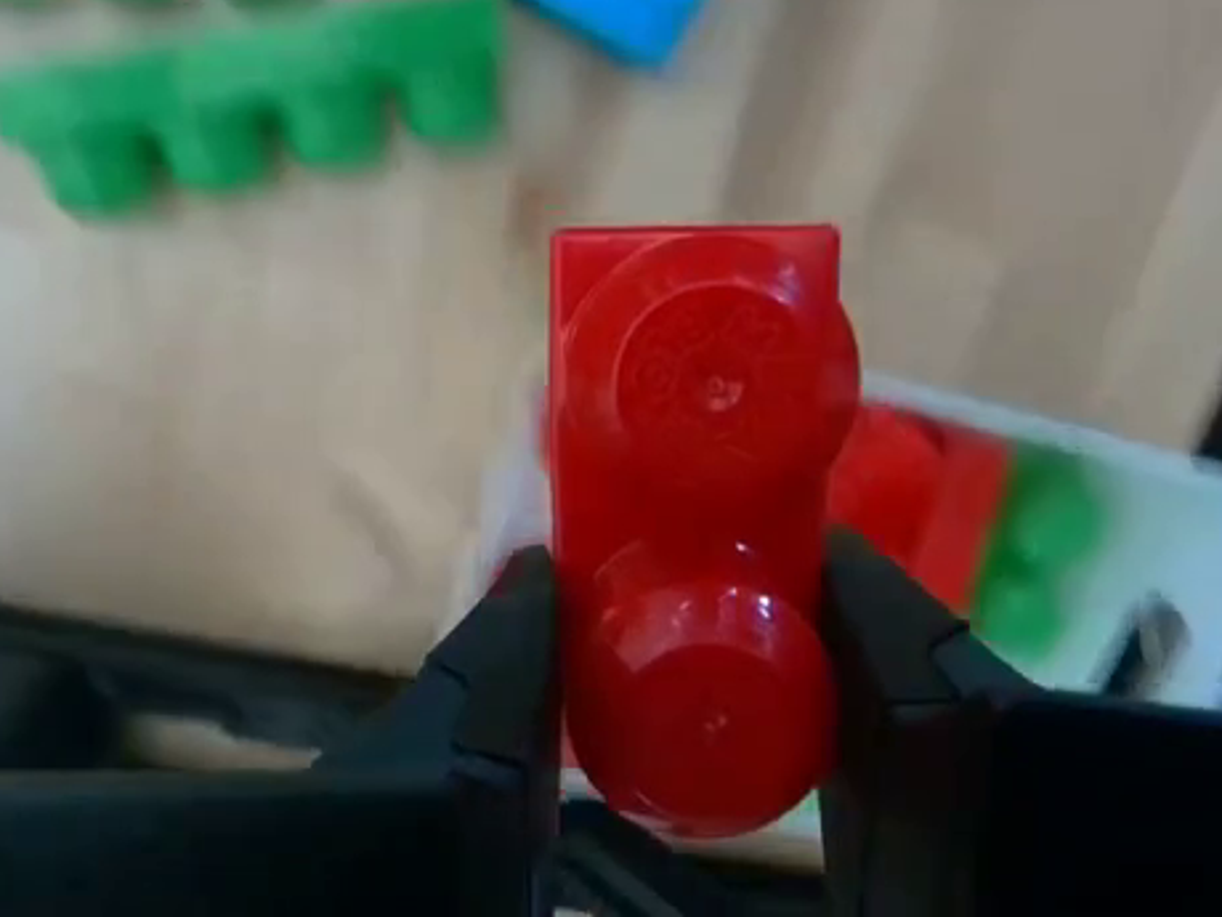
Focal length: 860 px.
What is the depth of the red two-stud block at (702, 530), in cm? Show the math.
Physical size ≈ 5.5 cm
Opposite edges: (702, 229), (702, 833)
Size in pixels = 833 − 229 = 604 px
Depth = focal length × physical size / size in pixels = 860 × 5.5 / 604 = 7.8 cm
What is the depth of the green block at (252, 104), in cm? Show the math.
Physical size ≈ 11.6 cm
Opposite edges: (20, 146), (498, 60)
Size in pixels = √((498 − 20)² + (146 − 60)²) = 486 px
Depth = focal length × physical size / size in pixels = 860 × 11.6 / 486 = 20.5 cm
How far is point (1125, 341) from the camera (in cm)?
26.7
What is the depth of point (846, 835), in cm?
7.4
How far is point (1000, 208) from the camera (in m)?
0.251
